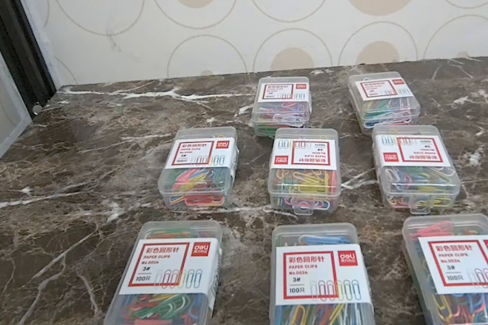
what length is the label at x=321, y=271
1.9 inches

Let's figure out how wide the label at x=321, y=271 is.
1.2 inches

